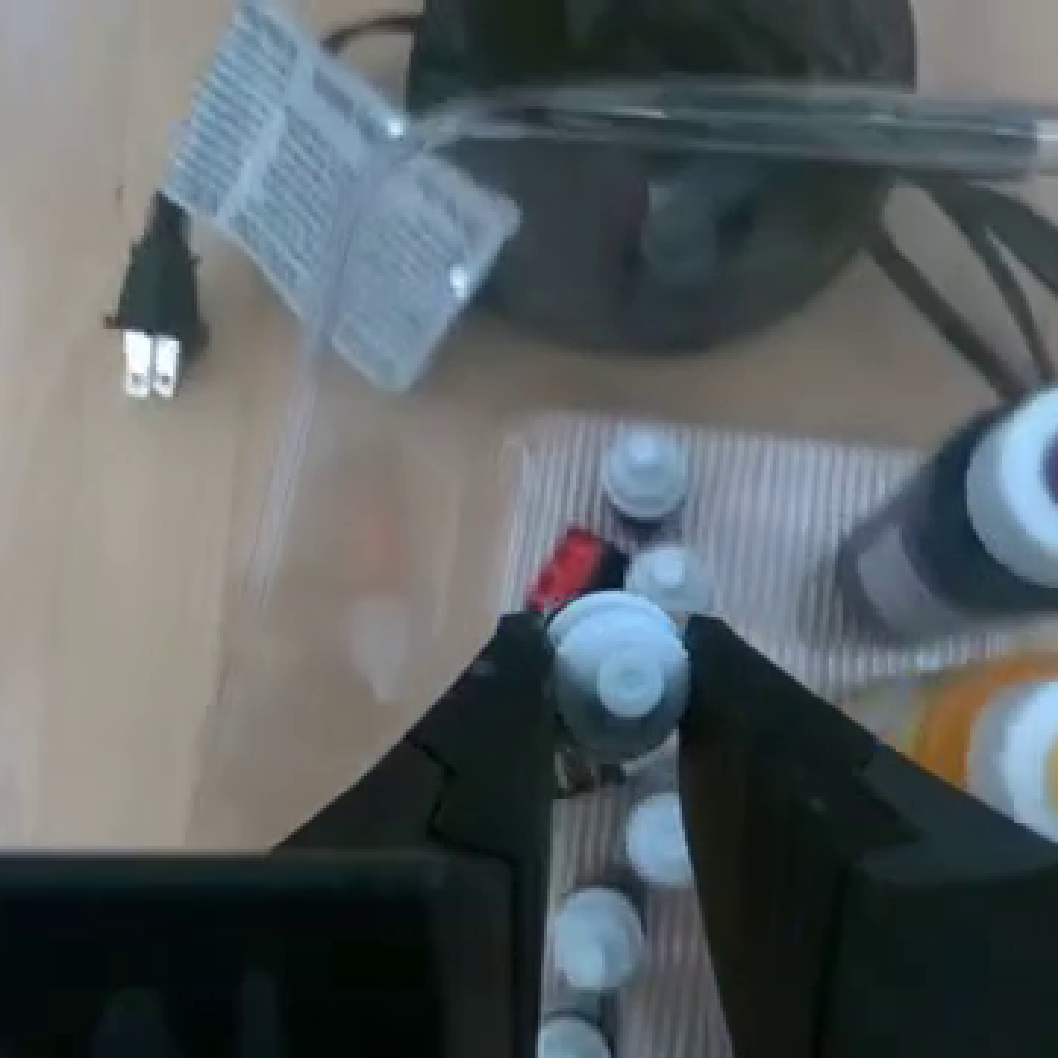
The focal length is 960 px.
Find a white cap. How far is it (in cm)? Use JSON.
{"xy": [595, 924], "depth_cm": 18.9}
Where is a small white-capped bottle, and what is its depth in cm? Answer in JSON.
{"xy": [668, 574], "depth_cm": 19.5}
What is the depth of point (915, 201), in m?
0.244
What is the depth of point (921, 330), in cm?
23.9
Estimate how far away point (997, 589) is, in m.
0.148
